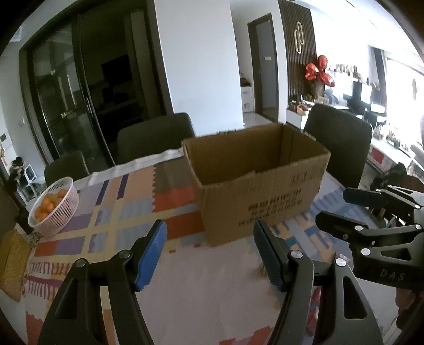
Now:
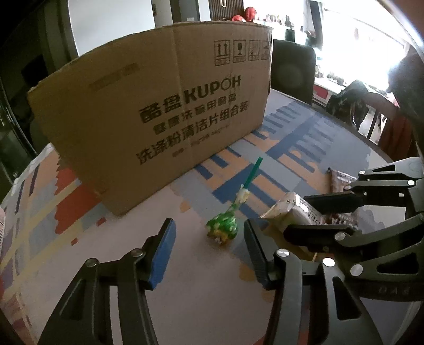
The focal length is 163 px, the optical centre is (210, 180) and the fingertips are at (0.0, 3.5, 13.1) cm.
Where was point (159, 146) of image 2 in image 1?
[250, 220]
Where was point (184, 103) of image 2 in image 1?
[269, 203]
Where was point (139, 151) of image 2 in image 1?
[240, 221]
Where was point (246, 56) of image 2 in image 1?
[307, 178]
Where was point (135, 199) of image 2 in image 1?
[225, 240]
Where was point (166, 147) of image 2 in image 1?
[253, 220]
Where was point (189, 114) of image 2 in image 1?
[269, 208]
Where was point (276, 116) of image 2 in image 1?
[321, 202]
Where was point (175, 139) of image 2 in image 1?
[258, 217]
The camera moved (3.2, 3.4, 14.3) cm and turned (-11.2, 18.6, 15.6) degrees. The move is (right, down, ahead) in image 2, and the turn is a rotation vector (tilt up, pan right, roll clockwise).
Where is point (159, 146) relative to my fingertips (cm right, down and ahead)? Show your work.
Same point in image 1: (250, 220)
Lens distortion: too large to triangulate
Depth: about 13.5 cm
Right of the camera: about -4.4 cm
Down from the camera: about -2.9 cm
From the fingertips = (right, down, depth) - fingertips = (-4.4, -2.9, 13.5) - (0.0, 3.5, 13.1) = (-4.4, -6.4, 0.4) cm
Between the fingers? no
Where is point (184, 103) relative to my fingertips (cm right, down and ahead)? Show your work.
Same point in image 1: (269, 203)
Lens distortion: too large to triangulate
Depth: about 12.1 cm
Right of the camera: about -2.1 cm
Down from the camera: about -6.2 cm
From the fingertips = (right, down, depth) - fingertips = (-2.1, -6.2, 12.1) - (0.0, 3.5, 13.1) = (-2.1, -9.7, -1.0) cm
Between the fingers? no
